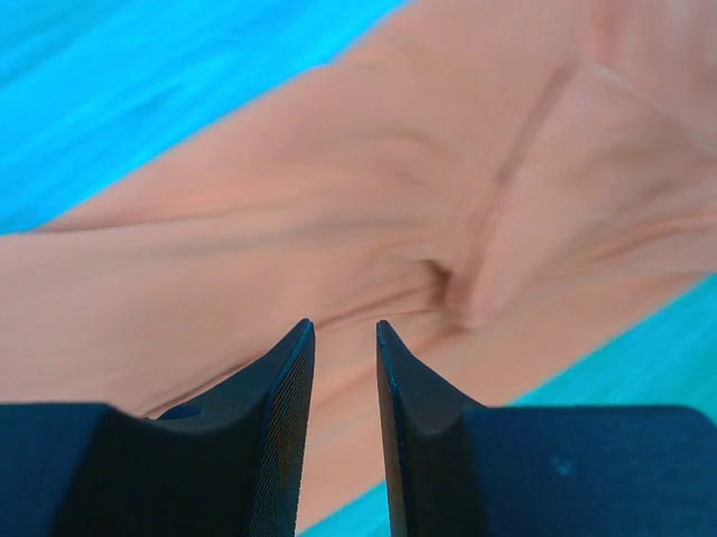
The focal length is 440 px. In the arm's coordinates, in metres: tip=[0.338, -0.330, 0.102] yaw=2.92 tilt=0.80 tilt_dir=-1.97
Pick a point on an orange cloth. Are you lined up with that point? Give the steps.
Orange cloth: pixel (489, 181)
Where the gripper would land if lowered vertically: (320, 295)
Gap right in the picture: about 0.093 m
Gap up in the picture: about 0.061 m
Picture right, in the arm's axes = (cos(yaw), sin(yaw)) = (cos(2.92), sin(2.92)) = (-0.976, 0.220)
Picture up, in the arm's axes = (-sin(yaw), cos(yaw)) = (-0.220, -0.976)
Move = gap right * picture right + gap up * picture up = 0.093 * (-0.976, 0.220) + 0.061 * (-0.220, -0.976) = (-0.104, -0.039) m
New position = tip + move = (0.338, -0.330) + (-0.104, -0.039) = (0.234, -0.369) m
Distance to move = sqrt((-0.104)^2 + (-0.039)^2) = 0.111 m
Lined up (within 0.02 m)? 0.111 >= 0.02, so no
